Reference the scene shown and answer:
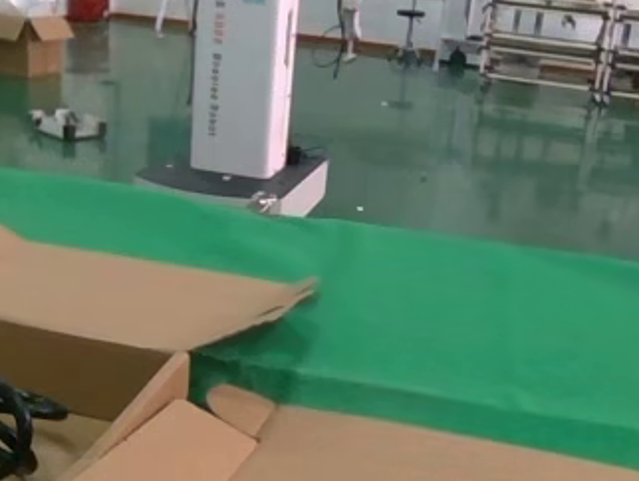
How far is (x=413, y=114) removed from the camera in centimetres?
502.9

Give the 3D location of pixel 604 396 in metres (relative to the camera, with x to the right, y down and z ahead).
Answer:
(0.195, 0.106, 0.525)

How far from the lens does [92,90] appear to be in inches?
195.00

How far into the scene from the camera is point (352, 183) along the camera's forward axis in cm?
365.0

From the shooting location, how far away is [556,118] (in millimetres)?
5283

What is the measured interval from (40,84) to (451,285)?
481.7cm

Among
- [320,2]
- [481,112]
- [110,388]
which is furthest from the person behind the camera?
[320,2]

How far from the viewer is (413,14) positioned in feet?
21.298

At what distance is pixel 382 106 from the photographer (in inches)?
204.14

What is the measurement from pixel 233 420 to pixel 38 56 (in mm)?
5315

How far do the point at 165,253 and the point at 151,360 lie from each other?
27.4cm

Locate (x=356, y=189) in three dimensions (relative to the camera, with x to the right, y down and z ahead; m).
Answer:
(0.173, -0.236, 3.598)

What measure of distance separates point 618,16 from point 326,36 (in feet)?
7.595

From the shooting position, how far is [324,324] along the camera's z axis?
1.960 feet

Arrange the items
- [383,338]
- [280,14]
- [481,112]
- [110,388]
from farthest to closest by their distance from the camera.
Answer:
[481,112] > [280,14] > [383,338] > [110,388]

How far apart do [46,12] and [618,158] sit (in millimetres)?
3888

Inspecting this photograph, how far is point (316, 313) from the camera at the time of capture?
2.018 feet

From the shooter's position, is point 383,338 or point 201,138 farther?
point 201,138

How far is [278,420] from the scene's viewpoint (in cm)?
47.3

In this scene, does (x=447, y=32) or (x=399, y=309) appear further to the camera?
(x=447, y=32)

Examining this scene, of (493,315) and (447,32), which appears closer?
(493,315)

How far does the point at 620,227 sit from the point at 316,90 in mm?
2652

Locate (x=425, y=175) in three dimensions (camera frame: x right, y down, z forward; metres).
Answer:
(0.534, -0.325, 3.875)
